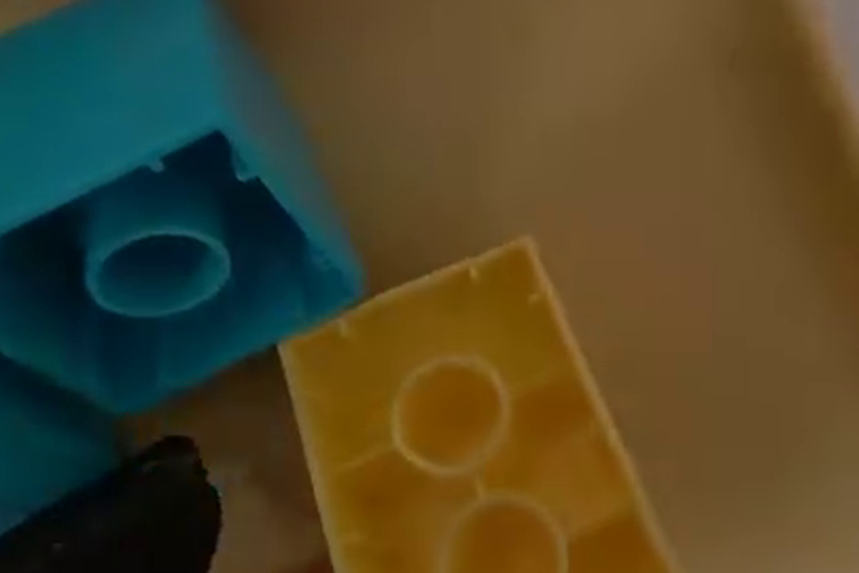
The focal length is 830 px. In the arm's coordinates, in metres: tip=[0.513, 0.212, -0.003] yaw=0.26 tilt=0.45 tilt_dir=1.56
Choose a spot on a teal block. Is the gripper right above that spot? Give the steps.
Teal block: at (73, 115)
Spot straight below the gripper: (559, 487)
Error right in the image ≈ -0.047 m
Error up in the image ≈ 0.041 m
Image right, in the arm's axes = (cos(yaw), sin(yaw)) = (cos(0.26), sin(0.26)) = (0.966, 0.257)
Image up, in the arm's axes = (-sin(yaw), cos(yaw)) = (-0.257, 0.966)
Move = error right × image right + error up × image up = -0.047 × (0.966, 0.257) + 0.041 × (-0.257, 0.966) = (-0.056, 0.028) m
Goal = tip + move = (0.513, 0.212) + (-0.056, 0.028) = (0.457, 0.240) m
Distance to move = √((-0.056)² + 0.028²) = 0.063 m
Lined up (within 0.02 m)? 0.063 ≥ 0.02, so no
